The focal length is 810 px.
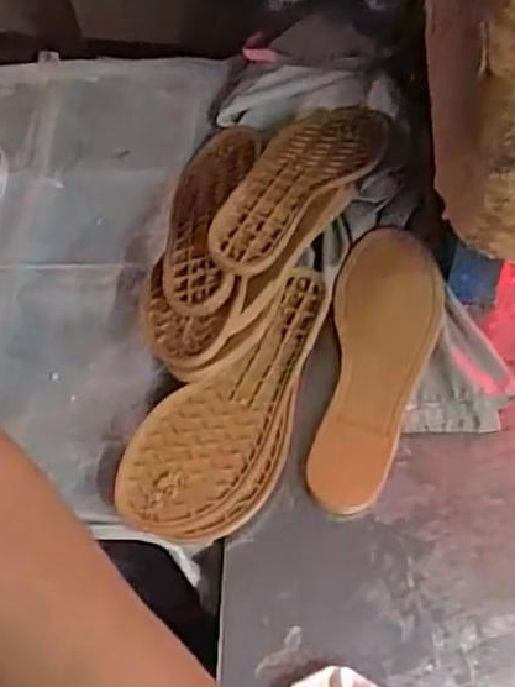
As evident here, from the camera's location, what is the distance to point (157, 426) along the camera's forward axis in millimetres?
605

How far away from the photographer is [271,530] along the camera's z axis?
1.980 ft

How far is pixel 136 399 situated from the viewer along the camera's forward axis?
2.143 ft

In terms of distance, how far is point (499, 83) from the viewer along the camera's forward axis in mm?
468

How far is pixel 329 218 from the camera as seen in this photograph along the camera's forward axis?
2.226 ft

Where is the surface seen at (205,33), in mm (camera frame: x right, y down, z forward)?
(-87, -517, 1305)

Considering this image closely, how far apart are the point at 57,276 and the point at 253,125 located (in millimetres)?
240

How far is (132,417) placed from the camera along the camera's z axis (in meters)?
0.646

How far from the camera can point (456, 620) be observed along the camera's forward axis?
1.860 feet

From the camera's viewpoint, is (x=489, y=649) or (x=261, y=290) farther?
(x=261, y=290)

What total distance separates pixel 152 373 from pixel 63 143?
31.0 centimetres

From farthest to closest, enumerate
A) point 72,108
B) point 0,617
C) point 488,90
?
point 72,108
point 488,90
point 0,617

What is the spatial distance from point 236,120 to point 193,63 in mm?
113

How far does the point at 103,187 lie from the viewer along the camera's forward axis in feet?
2.592

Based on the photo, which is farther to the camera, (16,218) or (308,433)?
(16,218)

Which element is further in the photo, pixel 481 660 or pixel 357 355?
pixel 357 355

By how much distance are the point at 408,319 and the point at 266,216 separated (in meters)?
0.143

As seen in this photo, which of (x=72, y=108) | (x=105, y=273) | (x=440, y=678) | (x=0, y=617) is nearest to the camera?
(x=0, y=617)

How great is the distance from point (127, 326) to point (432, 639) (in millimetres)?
344

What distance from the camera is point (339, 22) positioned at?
76.2 cm

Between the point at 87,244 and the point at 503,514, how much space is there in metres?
0.436

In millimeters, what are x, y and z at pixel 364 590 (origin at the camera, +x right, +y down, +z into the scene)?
(74, 169, 578)

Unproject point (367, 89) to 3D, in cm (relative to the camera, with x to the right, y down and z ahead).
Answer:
(10.5, -24.1, 75.1)
